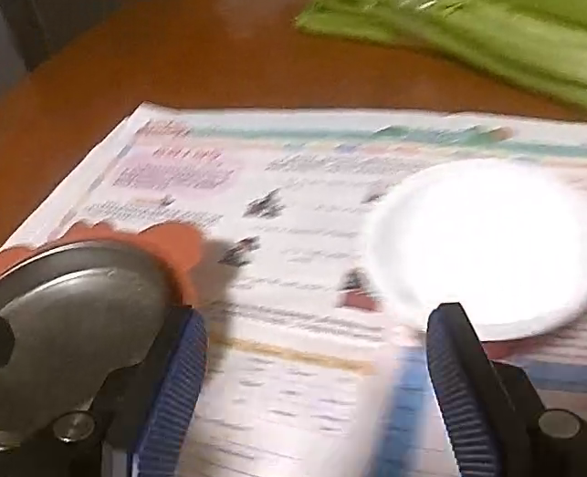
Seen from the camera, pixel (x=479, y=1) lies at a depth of 401 mm.
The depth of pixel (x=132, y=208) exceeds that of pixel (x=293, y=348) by 114 mm.
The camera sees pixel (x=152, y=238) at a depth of 307 mm.
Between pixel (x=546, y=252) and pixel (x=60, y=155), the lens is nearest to pixel (x=546, y=252).
